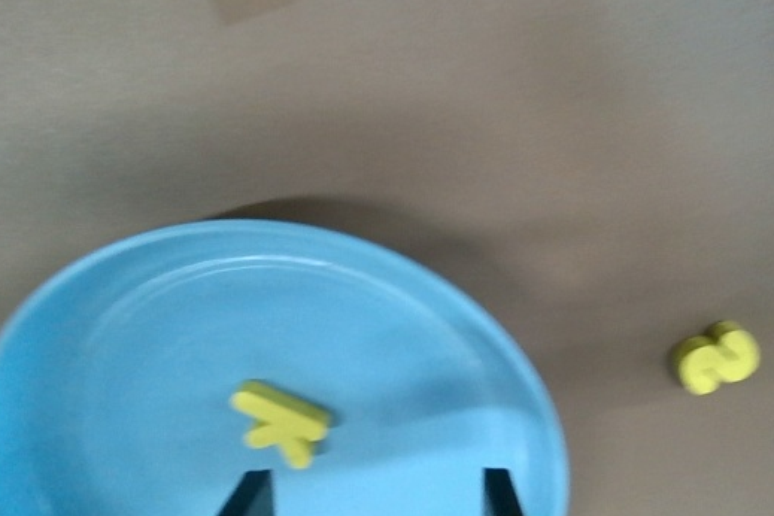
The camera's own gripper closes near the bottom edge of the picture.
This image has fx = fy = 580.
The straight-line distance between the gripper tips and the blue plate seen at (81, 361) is 11 cm.
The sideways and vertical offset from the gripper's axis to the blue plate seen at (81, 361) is 10 cm to the left and 3 cm up.
